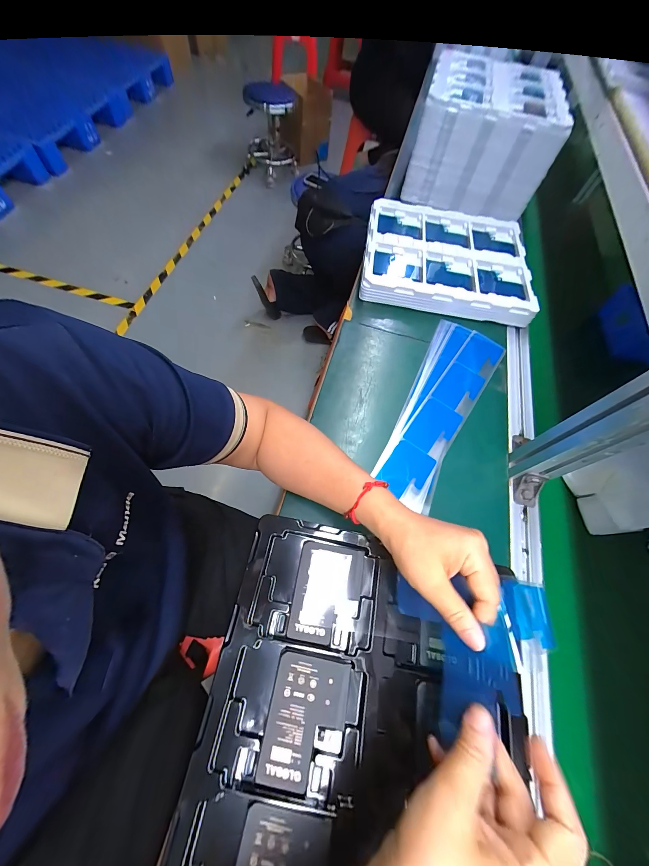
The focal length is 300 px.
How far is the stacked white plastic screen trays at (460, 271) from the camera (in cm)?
61.0
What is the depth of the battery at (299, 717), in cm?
25.6
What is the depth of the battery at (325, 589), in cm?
30.5
